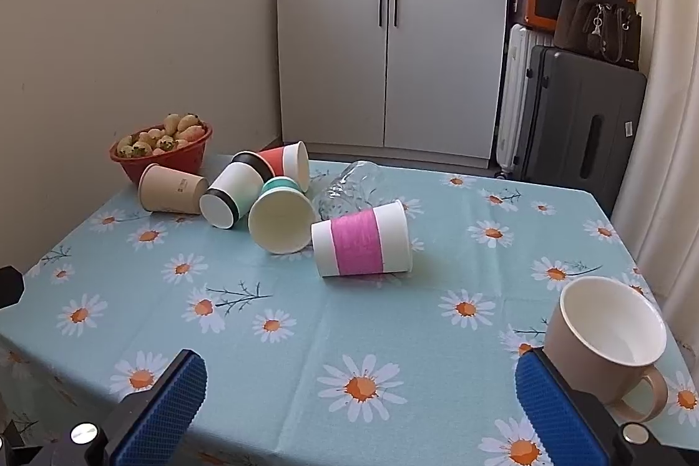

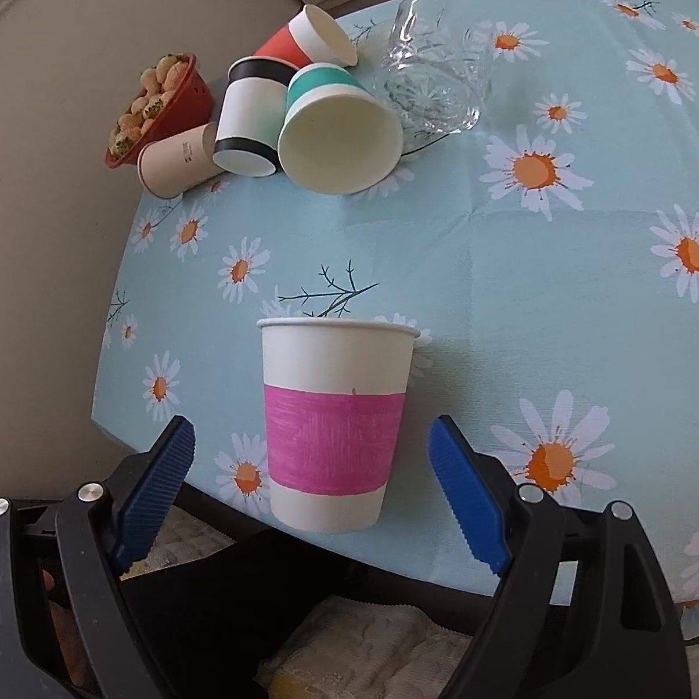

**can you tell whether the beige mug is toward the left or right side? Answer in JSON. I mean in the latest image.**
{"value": "left"}

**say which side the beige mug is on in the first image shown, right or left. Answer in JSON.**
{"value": "right"}

